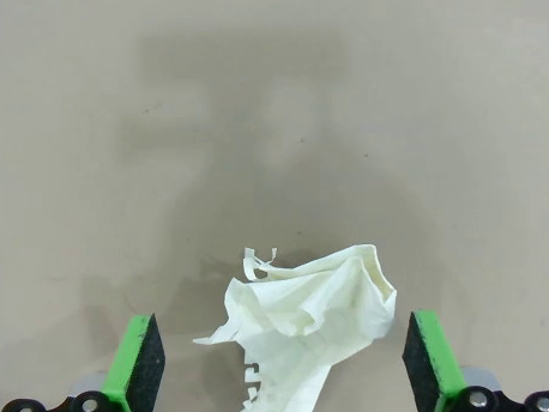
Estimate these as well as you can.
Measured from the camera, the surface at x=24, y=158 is 16.0 cm away.
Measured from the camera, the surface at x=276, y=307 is 14.4 cm away.
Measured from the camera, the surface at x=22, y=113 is 15.6 cm away.
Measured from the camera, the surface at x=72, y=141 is 16.0 cm away.
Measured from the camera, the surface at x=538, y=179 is 17.5 cm away.
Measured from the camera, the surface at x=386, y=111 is 16.5 cm away.
